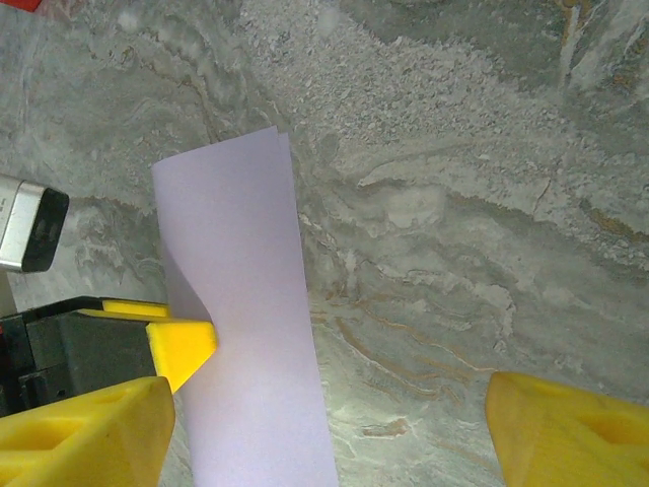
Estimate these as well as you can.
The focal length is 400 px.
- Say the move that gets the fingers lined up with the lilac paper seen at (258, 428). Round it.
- Left: 4 cm, down: 11 cm
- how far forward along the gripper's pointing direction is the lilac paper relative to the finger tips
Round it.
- Approximately 8 cm
